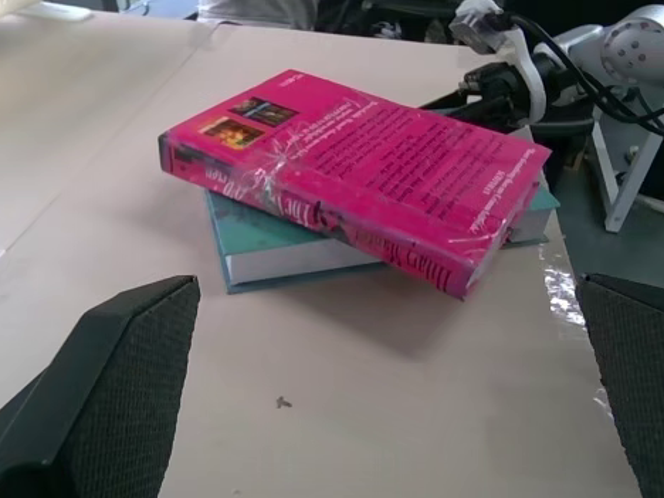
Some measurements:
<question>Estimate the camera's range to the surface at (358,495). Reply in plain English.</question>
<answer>It's about 9.7 inches away.</answer>
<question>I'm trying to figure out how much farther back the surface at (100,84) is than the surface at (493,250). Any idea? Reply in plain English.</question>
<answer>9.0 inches farther.</answer>
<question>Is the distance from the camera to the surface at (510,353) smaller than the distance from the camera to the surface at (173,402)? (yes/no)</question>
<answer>No.</answer>
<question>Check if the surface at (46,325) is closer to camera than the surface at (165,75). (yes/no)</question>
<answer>Yes.</answer>
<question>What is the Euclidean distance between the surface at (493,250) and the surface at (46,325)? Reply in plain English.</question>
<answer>About 10.1 inches.</answer>
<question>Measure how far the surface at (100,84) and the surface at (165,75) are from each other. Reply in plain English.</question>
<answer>~2.5 inches</answer>
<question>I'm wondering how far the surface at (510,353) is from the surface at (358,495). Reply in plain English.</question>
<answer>Close to 4.8 inches.</answer>
